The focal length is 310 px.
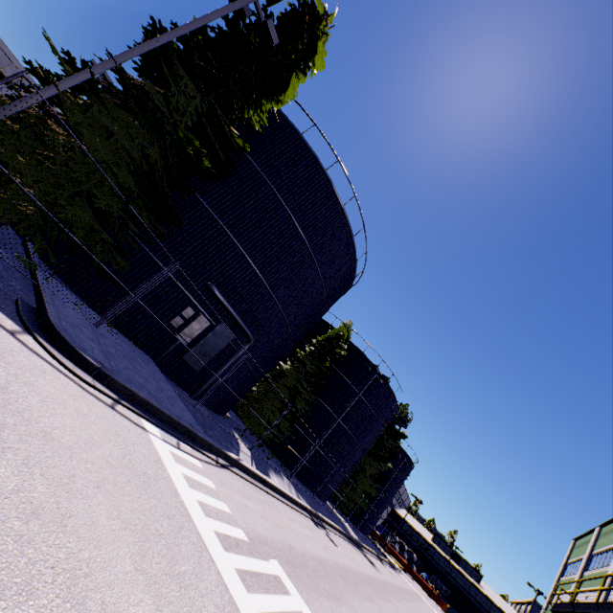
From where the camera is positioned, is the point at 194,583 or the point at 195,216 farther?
the point at 195,216

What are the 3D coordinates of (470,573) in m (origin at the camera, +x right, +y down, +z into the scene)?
(35.24, 57.22, 65.75)

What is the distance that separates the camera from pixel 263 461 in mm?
17344

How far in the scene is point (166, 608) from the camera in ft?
9.95

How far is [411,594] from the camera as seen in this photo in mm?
29203

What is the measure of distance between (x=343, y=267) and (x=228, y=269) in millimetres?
7705

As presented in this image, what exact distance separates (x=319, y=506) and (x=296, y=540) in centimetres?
1606

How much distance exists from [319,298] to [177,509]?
1450 centimetres

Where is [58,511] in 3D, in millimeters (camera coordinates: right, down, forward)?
(-2345, 1945, 2902)

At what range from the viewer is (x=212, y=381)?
14.3 m

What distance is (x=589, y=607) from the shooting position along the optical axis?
35.2 feet

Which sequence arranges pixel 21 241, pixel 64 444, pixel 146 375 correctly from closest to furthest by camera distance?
pixel 64 444 → pixel 146 375 → pixel 21 241

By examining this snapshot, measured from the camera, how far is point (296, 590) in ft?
20.4

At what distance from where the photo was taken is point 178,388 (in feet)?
43.8

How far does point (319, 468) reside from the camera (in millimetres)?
27516

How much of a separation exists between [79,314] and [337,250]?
12.7m

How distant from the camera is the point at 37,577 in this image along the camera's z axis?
227cm

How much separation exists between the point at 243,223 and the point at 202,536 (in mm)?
11875

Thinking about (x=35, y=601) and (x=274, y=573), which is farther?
(x=274, y=573)

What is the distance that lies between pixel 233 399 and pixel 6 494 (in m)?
15.6

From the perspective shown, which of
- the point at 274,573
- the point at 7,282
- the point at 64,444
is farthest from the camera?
the point at 7,282

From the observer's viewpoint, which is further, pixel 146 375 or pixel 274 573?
pixel 146 375

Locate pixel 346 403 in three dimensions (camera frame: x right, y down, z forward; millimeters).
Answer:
(3720, 9099, 28688)
